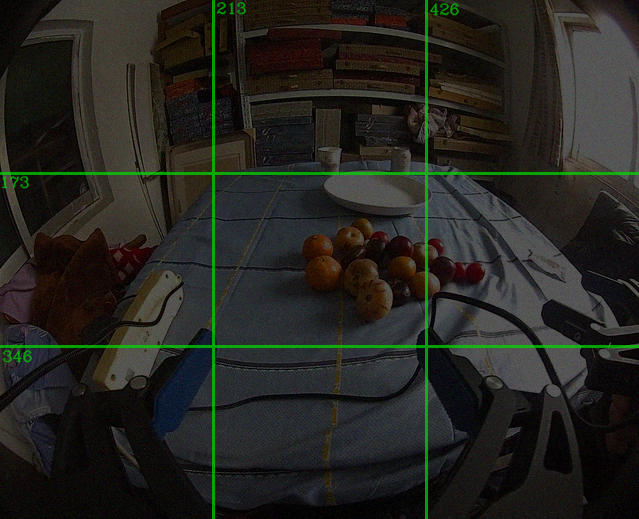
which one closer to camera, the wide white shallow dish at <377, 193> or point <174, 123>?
It's the wide white shallow dish at <377, 193>.
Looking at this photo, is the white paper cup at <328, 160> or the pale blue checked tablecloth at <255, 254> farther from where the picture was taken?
The white paper cup, it's more distant.
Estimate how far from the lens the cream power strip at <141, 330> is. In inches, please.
Its depth is about 8.4 in.
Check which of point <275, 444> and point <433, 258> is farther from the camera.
Point <433, 258> is the farther one.
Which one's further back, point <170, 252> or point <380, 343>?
Point <170, 252> is further away.
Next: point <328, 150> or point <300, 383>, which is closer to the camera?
The nearer one is point <300, 383>.
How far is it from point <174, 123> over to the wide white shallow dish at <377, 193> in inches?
roughly 63.8 in
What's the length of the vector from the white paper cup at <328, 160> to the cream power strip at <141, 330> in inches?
It comes to 26.0 in.
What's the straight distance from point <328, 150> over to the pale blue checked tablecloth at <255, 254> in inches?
~19.3 in
